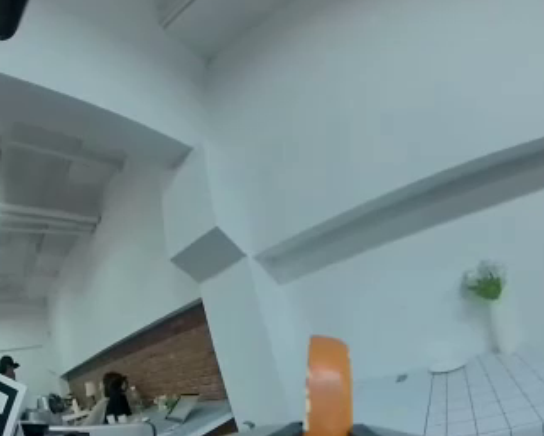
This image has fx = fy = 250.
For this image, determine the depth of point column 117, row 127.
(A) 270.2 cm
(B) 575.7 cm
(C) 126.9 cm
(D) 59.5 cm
(C)
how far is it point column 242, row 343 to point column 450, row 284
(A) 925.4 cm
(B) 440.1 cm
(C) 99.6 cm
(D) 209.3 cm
(C)
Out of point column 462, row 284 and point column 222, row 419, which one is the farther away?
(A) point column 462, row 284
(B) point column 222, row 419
(B)
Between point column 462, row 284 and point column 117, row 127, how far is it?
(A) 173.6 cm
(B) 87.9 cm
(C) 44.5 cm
(A)
